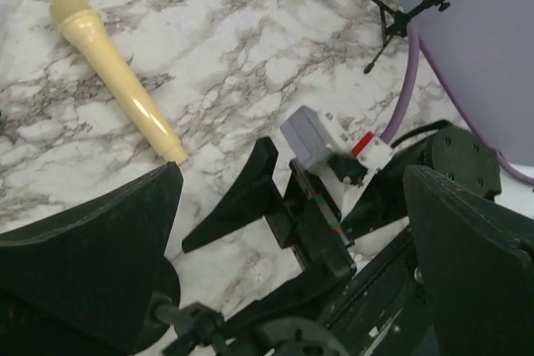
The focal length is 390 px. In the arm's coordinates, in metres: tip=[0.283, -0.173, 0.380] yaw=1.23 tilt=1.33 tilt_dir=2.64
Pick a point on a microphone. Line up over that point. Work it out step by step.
Microphone: pixel (76, 20)
Where the gripper would land: (134, 253)
Offset right in the image ≈ -0.110 m
Offset up in the image ≈ 0.240 m
Image right, in the arm's axes = (cos(yaw), sin(yaw)) = (cos(1.23), sin(1.23)) = (0.334, 0.942)
Image up, in the arm's axes = (-sin(yaw), cos(yaw)) = (-0.942, 0.334)
Move = offset right × image right + offset up × image up = -0.110 × (0.334, 0.942) + 0.240 × (-0.942, 0.334) = (-0.263, -0.023) m
New position = tip + move = (0.283, -0.173) + (-0.263, -0.023) = (0.020, -0.196) m
Length of the move = √((-0.263)² + (-0.023)²) = 0.264 m
Lined up before the move (within 0.02 m)? 0.264 ≥ 0.02, so no
